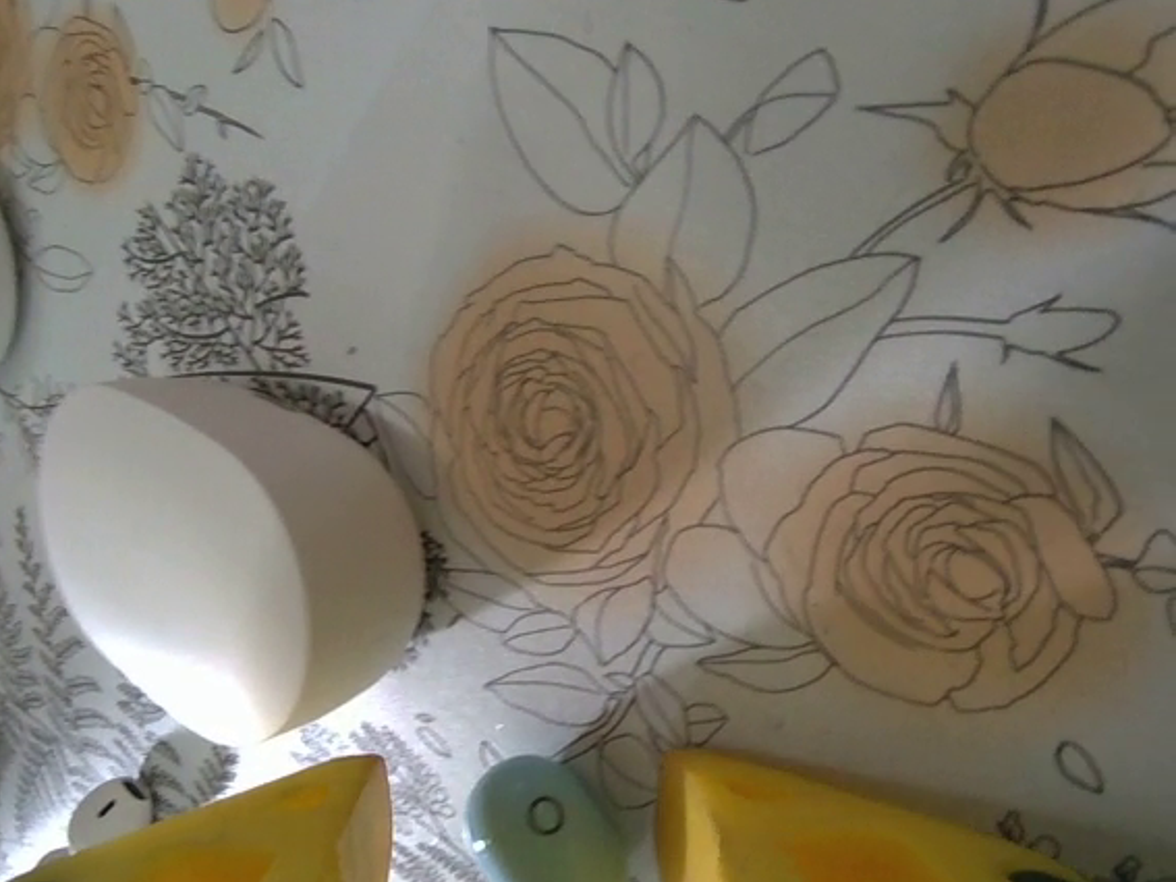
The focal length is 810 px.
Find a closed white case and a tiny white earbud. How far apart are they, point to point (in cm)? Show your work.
Closed white case: pixel (222, 557), depth ≈ 9.2 cm
Tiny white earbud: pixel (108, 812), depth ≈ 15.8 cm
Offset across the image ≈ 7.3 cm
Depth offset = 15.8 - 9.2 = 6.6 cm
Distance = √(offset across the image² + depth offset²) = √(7.3² + 6.6²) = 9.8 cm
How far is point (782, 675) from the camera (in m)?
0.083
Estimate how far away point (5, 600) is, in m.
0.187
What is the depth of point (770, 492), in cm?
8.1
